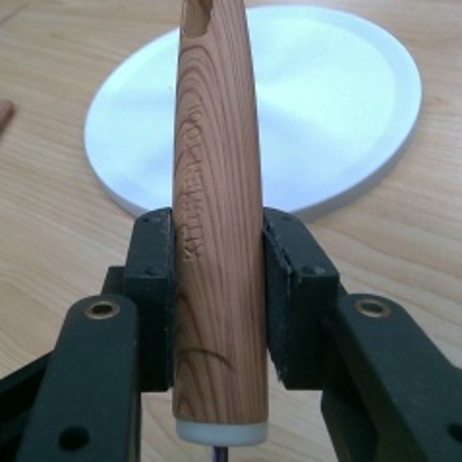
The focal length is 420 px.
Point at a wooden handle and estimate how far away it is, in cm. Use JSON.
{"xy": [221, 389], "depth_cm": 8.4}
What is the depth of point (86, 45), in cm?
37.5
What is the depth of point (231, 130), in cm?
9.8
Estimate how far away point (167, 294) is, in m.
0.08
